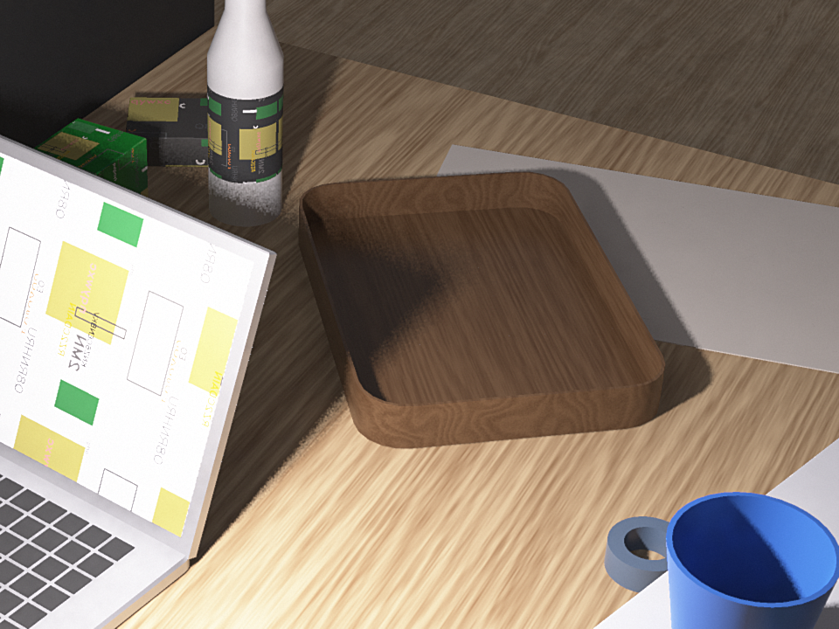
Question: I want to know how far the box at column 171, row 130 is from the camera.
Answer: approx. 1.56 m

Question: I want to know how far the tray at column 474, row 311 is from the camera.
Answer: approx. 1.40 m

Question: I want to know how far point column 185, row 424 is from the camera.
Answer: approx. 1.13 m

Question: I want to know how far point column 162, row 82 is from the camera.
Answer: approx. 1.70 m

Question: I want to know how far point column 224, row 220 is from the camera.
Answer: approx. 1.49 m

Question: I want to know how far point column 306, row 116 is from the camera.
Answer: approx. 1.66 m

